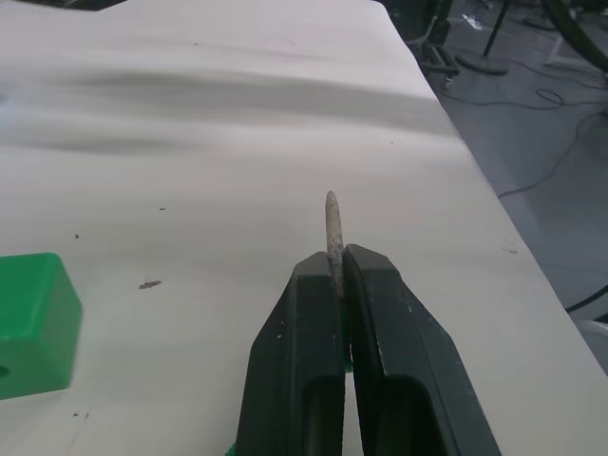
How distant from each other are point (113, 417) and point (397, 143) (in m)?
0.204

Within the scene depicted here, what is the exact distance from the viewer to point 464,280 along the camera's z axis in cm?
15.6

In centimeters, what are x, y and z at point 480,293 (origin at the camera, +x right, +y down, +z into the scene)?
(7.1, 2.7, 15.3)

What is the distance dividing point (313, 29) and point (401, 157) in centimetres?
23.4

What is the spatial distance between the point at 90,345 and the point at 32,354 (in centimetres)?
2.3

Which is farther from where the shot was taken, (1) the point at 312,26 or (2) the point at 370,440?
(1) the point at 312,26

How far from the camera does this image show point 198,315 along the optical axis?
0.424ft

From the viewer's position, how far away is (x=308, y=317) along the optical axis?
6.8 cm

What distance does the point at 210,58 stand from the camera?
0.299 meters

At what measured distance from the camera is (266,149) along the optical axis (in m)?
0.213

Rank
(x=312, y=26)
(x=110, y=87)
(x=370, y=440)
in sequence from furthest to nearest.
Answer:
(x=312, y=26) > (x=110, y=87) > (x=370, y=440)

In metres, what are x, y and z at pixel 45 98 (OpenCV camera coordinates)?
(-0.158, -0.078, 0.224)

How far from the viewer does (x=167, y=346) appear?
120 mm

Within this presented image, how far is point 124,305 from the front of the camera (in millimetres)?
129

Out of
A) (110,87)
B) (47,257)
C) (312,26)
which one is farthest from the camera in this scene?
(312,26)

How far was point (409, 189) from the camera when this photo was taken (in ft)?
0.662

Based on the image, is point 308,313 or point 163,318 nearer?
point 308,313

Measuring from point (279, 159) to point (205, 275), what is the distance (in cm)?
8.9

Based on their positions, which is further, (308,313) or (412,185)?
(412,185)

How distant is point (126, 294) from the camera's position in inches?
5.20

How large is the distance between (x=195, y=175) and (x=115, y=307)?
81 millimetres

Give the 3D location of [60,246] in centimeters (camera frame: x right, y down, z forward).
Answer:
(-9.6, 0.8, 14.4)

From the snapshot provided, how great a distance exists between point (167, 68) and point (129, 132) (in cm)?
9.1
